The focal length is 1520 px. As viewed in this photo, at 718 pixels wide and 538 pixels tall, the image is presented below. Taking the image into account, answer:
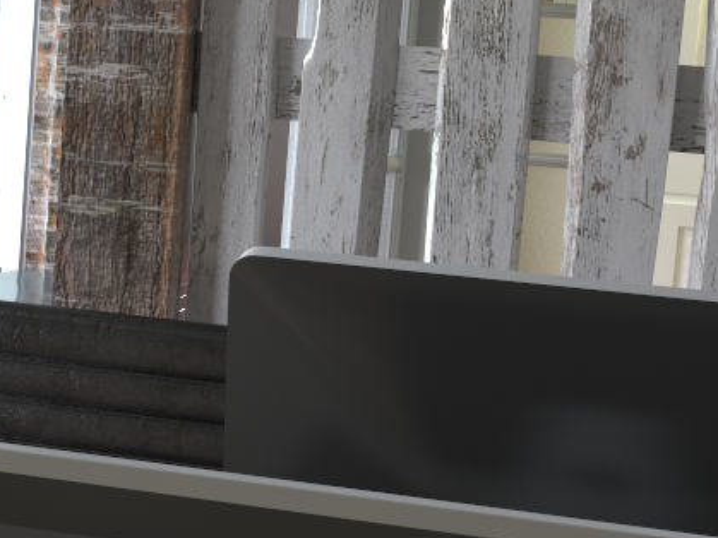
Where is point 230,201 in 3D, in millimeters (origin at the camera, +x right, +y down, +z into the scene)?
(-187, -98, 2193)

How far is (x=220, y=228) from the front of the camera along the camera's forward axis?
2.20 metres

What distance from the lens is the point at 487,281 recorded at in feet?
3.24

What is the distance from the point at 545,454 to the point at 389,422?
0.10m

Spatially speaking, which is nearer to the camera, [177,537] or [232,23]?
[177,537]

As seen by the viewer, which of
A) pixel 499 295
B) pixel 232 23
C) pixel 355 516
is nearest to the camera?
pixel 355 516

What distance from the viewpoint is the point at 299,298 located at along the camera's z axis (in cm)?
101

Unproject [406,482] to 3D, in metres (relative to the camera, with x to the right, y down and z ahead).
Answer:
(0.03, 0.14, 1.01)

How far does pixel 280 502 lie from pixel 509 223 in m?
1.73

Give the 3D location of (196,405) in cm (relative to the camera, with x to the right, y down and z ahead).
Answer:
(-20, 17, 187)

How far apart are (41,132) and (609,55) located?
3.79 metres

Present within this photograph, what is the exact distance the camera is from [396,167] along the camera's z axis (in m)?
3.41

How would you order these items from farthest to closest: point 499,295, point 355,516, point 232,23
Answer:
point 232,23 > point 499,295 > point 355,516

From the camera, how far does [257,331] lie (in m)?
1.02

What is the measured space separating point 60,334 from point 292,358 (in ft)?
3.10

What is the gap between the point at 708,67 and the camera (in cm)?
208

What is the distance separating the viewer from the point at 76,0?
216 centimetres

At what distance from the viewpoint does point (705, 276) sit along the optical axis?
210 centimetres

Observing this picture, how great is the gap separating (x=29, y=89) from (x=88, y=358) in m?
3.84

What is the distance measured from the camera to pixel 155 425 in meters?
1.88

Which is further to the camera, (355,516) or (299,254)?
(299,254)

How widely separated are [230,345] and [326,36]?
46.5 inches
